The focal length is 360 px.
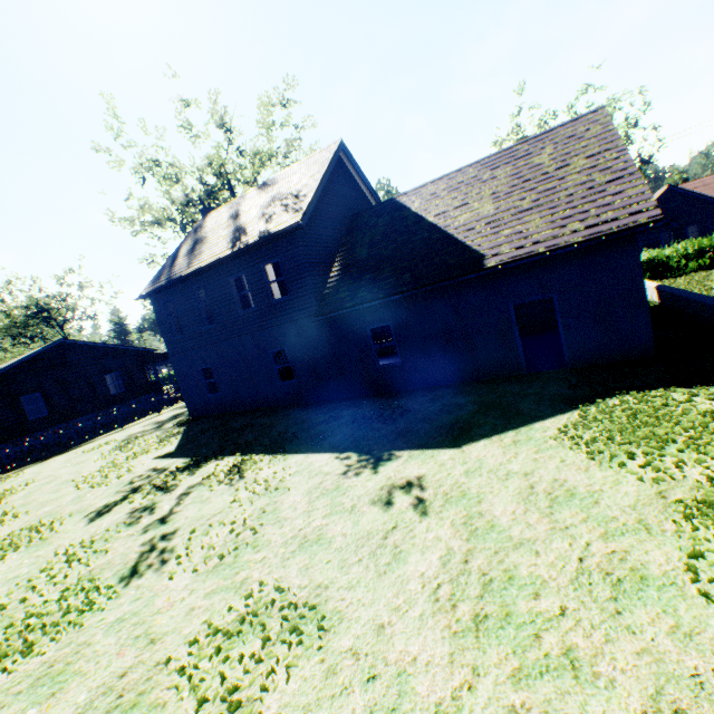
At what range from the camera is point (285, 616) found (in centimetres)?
415

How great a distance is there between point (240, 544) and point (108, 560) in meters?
2.82

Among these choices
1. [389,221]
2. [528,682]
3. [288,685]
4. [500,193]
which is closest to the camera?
[528,682]

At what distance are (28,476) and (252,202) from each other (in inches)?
644

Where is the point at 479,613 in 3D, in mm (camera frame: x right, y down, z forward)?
(1230, 2577, 3594)

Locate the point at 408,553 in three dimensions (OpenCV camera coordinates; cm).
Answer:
(68, 259, 469)

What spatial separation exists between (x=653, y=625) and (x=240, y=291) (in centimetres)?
1613

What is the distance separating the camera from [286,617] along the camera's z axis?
4.14 m

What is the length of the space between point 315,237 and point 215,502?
1073 cm

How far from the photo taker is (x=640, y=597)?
10.9ft

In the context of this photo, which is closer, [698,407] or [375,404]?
[698,407]

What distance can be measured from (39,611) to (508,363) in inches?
465

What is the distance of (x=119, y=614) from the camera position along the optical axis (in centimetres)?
505

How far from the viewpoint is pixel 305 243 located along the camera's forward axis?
1403 centimetres

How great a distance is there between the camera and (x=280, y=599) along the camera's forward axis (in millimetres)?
4430

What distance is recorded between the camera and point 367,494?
6453 mm

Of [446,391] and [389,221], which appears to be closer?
[446,391]

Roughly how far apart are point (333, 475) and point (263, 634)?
144 inches

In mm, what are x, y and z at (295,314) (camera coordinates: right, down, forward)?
(-2532, -1757, 14602)

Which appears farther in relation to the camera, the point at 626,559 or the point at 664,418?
the point at 664,418

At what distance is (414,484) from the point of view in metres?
6.36

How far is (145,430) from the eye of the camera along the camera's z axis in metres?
19.6

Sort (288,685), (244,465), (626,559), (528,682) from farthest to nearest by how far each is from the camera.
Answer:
(244,465), (626,559), (288,685), (528,682)
